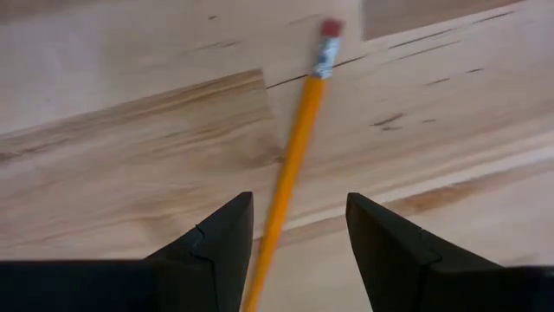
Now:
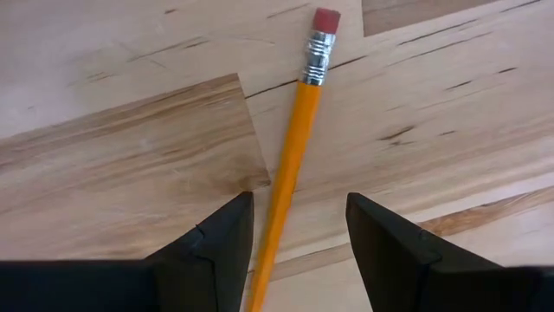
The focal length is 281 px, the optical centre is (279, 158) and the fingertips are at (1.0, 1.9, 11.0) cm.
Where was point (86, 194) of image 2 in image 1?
[133, 165]
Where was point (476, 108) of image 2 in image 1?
[452, 101]
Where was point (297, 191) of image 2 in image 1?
[303, 169]
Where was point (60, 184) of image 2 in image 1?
[111, 156]
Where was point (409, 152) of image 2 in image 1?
[397, 136]
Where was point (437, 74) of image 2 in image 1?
[421, 72]
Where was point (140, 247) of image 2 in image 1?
[170, 214]
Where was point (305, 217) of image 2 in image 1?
[309, 190]
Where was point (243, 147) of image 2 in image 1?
[264, 128]
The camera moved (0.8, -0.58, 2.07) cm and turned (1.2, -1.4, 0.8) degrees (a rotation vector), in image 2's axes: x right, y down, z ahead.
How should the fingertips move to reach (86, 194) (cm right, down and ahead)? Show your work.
In image 1: (133, 165)
Lens distortion: small
Without the rotation = (133, 165) rotated by (-1.2, 1.4, -0.8) degrees = (142, 173)
Shift in x = 142 - 86 = 56 px
Pixels from centre = 142 - 279 = -137 px
Depth = (focal length * move right - pixels from centre * move ahead) / shift = (281 * 0.8 - (-137) * 2.07) / 56 = (224.8 - (-283.59)) / 56 = 508.39 / 56 = 9.1 cm
Right of the camera = (x - centre x) * depth / focal length = (86 - 279) * 9.1 / 281 = -6.3 cm
Down from the camera = (y - centre y) * depth / focal length = (194 - 158) * 9.1 / 281 = 1.2 cm
From the fingertips = (right, down, depth) - fingertips = (-6.3, 1.2, 9.1) - (1.0, 1.9, 11.0) = (-7.3, -0.7, -1.9) cm
Is that point where the fingertips would close? no
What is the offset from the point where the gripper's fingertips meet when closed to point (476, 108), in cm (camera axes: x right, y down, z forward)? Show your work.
In image 1: (452, 101)
Lens distortion: small
Without the rotation = (452, 101) rotated by (-1.2, 1.4, -0.8) degrees = (460, 104)
Shift in x = 460 - 476 = -16 px
Pixels from centre = 460 - 279 = 181 px
Depth = (focal length * move right - pixels from centre * move ahead) / shift = (281 * 0.8 - 181 * 2.07) / (-16) = (224.8 - 374.67) / (-16) = -149.87 / (-16) = 9.4 cm
Right of the camera = (x - centre x) * depth / focal length = (476 - 279) * 9.4 / 281 = 6.6 cm
Down from the camera = (y - centre y) * depth / focal length = (108 - 158) * 9.4 / 281 = -1.7 cm
From the fingertips = (right, down, depth) - fingertips = (6.6, -1.7, 9.4) - (1.0, 1.9, 11.0) = (5.6, -3.6, -1.6) cm
Is that point where the fingertips would close? no
